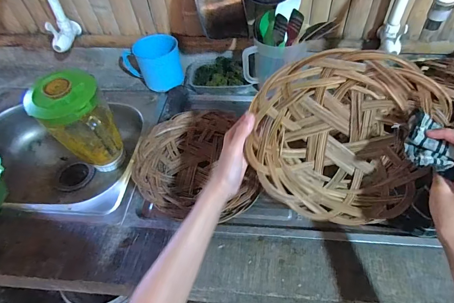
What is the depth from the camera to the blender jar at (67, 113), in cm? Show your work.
Edge pixels: (37, 80), (124, 158)
Actual size across the view ≈ 28.3 cm
Size in pixels = √((124 - 37)² + (158 - 80)²) = 117 px
Focal length ≈ 290 px
Depth = focal length × actual size / size in pixels = 290 × 28.3 / 117 = 70.1 cm
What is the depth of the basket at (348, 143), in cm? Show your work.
Edge pixels: (249, 110), (452, 110)
Actual size across the view ≈ 27.0 cm
Size in pixels = 452 - 249 = 203 px
Depth = focal length × actual size / size in pixels = 290 × 27.0 / 203 = 38.6 cm
